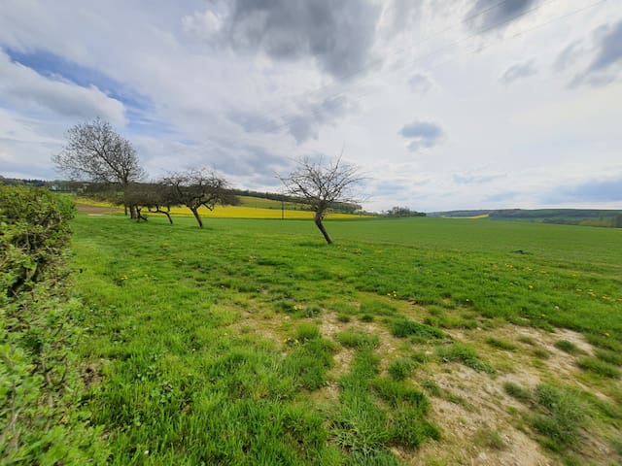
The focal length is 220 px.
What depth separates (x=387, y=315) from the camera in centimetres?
520

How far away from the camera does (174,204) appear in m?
27.5

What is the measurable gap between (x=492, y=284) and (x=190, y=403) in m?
8.81

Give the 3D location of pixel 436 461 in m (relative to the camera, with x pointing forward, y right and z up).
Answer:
(2.15, 1.22, -2.22)

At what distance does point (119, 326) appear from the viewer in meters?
3.88

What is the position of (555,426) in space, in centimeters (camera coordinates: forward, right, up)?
(250, 277, -219)

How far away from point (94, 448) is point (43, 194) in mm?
6575

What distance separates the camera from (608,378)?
340 centimetres

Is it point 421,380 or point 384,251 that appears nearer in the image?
point 421,380

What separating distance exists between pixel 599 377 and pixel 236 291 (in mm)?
7167

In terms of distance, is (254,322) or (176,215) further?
(176,215)

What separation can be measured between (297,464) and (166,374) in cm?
195

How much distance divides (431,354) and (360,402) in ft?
5.80

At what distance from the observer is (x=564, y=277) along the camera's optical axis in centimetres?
866

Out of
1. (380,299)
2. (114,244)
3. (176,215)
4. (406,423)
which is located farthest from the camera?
(176,215)

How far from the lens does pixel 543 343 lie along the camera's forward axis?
4258mm

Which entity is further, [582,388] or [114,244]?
[114,244]

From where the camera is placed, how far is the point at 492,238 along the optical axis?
32.8 m

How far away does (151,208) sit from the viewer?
29438 mm

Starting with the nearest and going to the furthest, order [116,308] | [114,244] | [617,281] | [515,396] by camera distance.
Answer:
[515,396] < [116,308] < [617,281] < [114,244]

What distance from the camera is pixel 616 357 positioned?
150 inches

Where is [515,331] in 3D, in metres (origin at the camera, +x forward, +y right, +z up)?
(4.67, 4.31, -2.08)

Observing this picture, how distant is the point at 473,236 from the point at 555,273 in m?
29.1
